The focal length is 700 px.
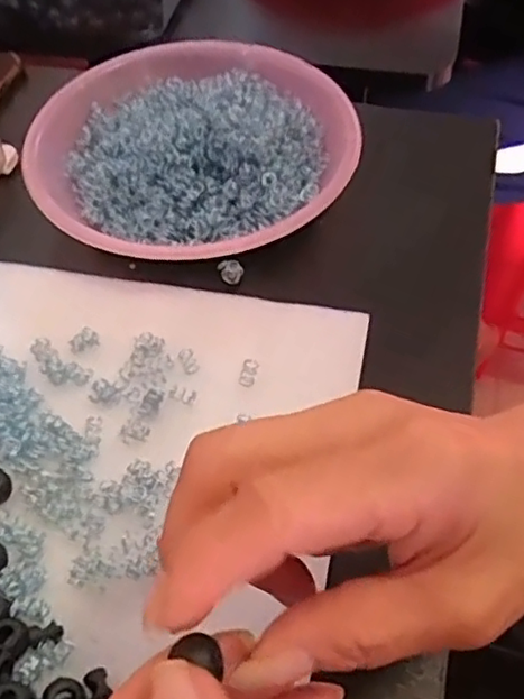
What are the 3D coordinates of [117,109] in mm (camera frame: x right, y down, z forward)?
(-92, -153, 446)

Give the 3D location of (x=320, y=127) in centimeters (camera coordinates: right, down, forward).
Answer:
(3.5, -13.5, 43.0)

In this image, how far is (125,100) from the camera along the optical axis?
0.449 metres

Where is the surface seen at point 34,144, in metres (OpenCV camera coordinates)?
(-0.132, -0.119, 0.405)

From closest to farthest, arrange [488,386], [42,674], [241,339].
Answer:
[42,674] < [241,339] < [488,386]

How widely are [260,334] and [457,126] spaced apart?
0.215 metres

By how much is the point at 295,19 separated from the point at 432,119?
0.670 feet

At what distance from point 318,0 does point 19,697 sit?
1.850 ft

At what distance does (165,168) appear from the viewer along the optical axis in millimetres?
398

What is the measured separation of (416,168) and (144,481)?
0.287 metres

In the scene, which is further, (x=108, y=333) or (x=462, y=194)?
(x=462, y=194)

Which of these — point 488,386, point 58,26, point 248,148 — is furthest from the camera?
point 488,386

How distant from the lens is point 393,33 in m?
0.572

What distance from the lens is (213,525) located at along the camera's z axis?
180 mm

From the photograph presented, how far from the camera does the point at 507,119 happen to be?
2.584 ft

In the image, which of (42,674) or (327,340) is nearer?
(42,674)

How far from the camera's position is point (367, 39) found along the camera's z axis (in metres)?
0.580

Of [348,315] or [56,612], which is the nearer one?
[56,612]

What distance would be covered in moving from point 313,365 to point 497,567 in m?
0.172

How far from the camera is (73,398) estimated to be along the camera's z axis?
13.10 inches

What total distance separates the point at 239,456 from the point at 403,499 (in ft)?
0.148

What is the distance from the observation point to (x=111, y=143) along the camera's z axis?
1.386ft

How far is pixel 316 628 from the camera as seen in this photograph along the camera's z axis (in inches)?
7.34
